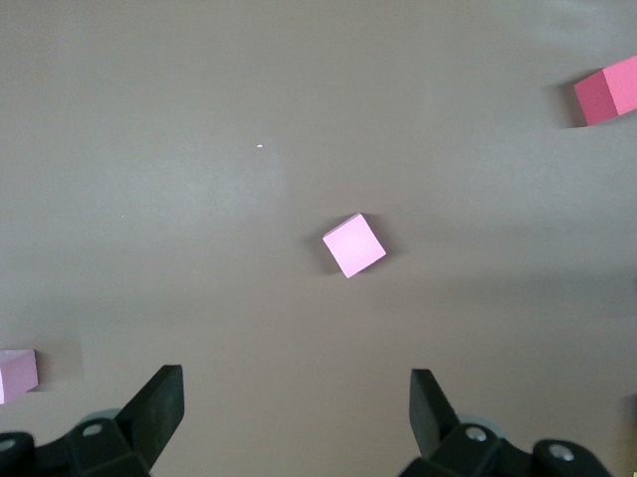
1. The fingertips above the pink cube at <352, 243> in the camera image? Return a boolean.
False
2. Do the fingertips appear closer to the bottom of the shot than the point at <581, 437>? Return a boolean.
False
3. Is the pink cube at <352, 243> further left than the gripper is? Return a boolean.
False
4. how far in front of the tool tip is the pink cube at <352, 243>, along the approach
33.9 cm
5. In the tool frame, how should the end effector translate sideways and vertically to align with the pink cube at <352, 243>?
Right 5.0 cm, then up 3.1 cm
